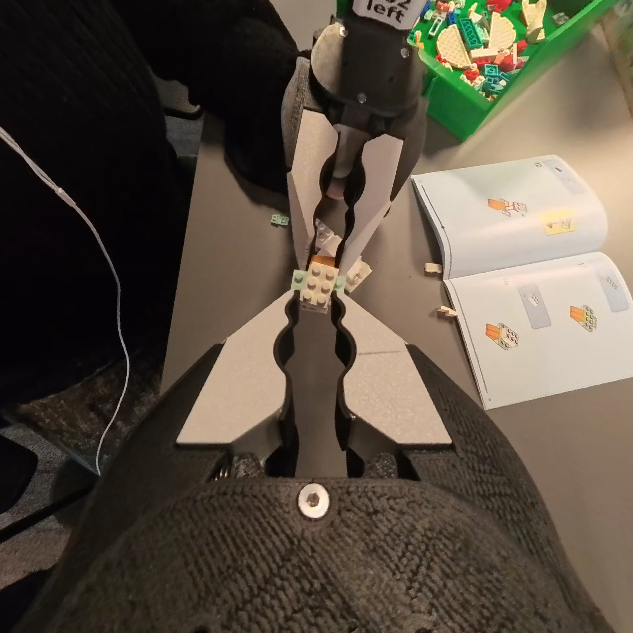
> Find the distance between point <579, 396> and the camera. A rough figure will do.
Around 25 cm.
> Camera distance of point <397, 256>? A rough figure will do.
27 cm from the camera.
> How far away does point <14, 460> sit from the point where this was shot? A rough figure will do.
Roughly 29 cm from the viewpoint.
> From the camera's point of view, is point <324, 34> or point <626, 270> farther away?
Point <626, 270> is the more distant one.
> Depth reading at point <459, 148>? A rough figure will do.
It's 30 cm away.
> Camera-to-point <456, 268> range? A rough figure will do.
Around 26 cm.
